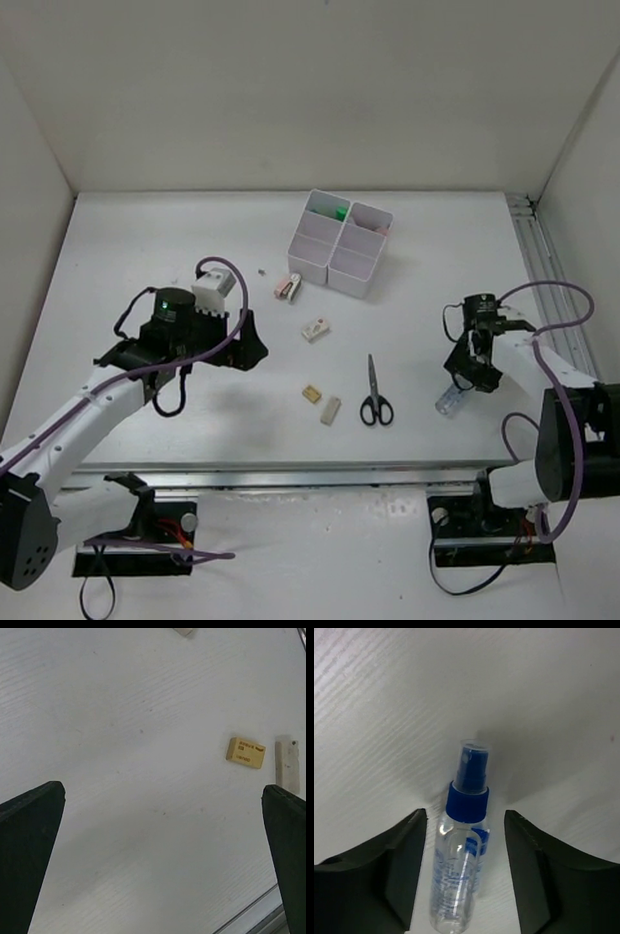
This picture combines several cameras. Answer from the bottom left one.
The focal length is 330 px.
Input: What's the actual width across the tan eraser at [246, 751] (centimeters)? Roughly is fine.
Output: It's about 2 cm across.
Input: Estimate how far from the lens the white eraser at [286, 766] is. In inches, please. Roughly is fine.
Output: 12 in or so.
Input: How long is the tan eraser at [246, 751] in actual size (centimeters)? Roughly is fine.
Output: close to 4 cm
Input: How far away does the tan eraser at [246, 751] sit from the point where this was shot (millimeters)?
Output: About 299 mm.
